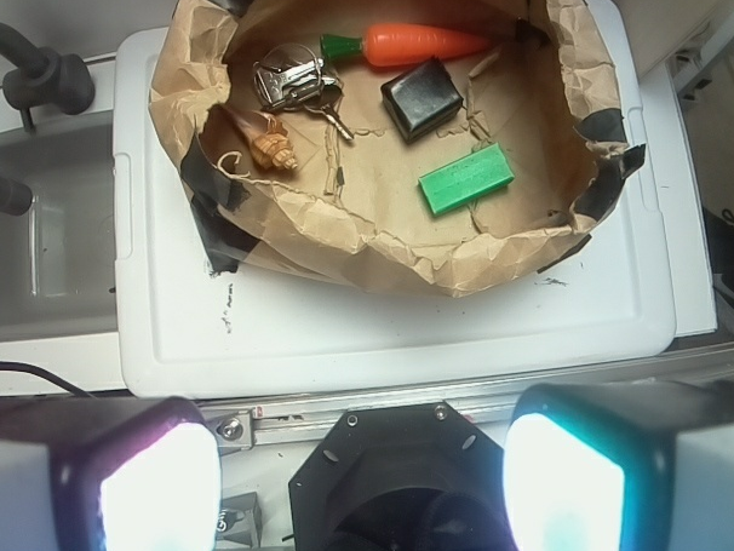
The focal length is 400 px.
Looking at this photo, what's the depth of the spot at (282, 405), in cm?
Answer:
28.3 cm
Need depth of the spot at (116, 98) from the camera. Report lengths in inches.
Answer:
11.9 in
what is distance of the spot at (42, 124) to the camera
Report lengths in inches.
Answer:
12.0 in
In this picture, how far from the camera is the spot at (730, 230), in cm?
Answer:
30.5 cm
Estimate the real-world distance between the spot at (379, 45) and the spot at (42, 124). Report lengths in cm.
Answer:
28.5 cm
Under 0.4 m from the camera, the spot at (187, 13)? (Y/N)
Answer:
Y
